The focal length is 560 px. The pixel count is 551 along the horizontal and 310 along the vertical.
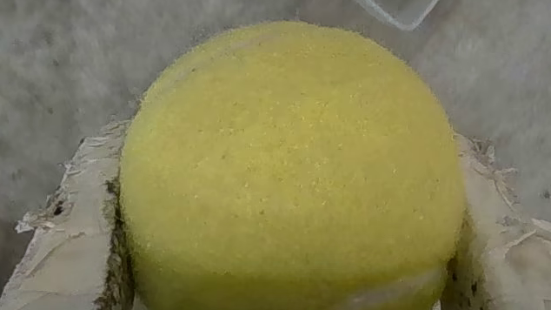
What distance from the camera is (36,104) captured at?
1.689 ft

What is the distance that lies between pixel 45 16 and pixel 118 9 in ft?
0.23

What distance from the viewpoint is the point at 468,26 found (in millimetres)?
511

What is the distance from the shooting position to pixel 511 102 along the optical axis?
519 mm

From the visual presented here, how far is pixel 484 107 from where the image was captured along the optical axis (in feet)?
1.70

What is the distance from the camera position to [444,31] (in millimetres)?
511

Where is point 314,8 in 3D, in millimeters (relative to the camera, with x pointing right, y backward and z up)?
(33, -508, 131)

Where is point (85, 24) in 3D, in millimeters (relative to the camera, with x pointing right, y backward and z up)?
(-177, -508, 120)

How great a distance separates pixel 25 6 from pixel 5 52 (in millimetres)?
47

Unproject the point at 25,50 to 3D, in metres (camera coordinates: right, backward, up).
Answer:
(-0.235, -0.510, 0.098)

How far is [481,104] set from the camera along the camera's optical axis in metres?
0.52

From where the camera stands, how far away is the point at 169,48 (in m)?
0.51

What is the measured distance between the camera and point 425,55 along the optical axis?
20.20 inches

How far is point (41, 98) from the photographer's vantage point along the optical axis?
514 millimetres
